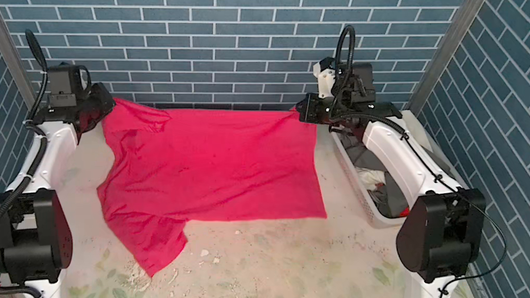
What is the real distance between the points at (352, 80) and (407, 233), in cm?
30.3
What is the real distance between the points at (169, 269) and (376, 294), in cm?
48.7
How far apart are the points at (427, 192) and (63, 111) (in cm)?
61.5
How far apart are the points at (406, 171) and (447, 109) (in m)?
0.628
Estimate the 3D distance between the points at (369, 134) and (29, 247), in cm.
57.7
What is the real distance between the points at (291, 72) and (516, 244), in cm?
66.6
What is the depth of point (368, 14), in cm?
99.4
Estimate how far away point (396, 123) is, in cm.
66.2
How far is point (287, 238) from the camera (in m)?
0.980
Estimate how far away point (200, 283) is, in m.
0.898
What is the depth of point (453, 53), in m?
1.048
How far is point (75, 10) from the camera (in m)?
0.979
